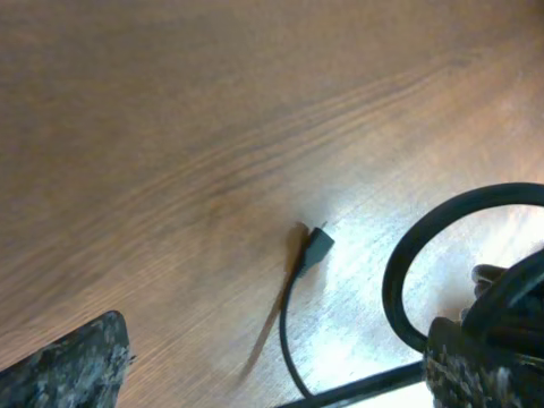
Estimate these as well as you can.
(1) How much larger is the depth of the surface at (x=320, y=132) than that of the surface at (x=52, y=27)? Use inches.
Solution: roughly 4.2 in
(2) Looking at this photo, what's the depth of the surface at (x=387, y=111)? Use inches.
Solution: roughly 15.6 in
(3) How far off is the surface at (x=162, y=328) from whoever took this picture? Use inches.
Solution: roughly 9.8 in
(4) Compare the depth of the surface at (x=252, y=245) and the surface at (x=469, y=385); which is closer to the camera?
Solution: the surface at (x=469, y=385)
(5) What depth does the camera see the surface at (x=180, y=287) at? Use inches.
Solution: roughly 10.2 in
